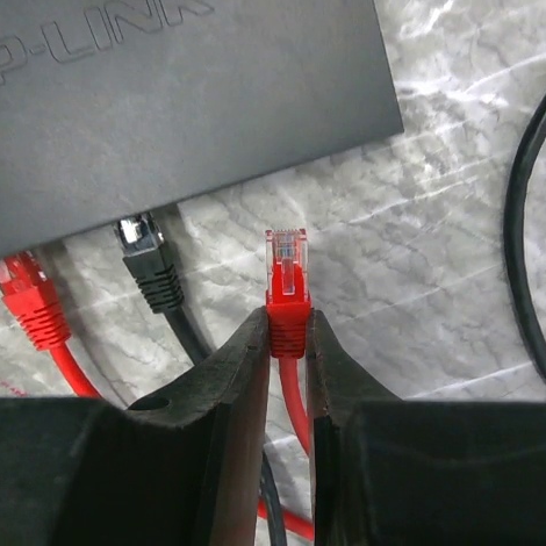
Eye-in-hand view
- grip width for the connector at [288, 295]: 1.3 cm.
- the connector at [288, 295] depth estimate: 13.4 cm.
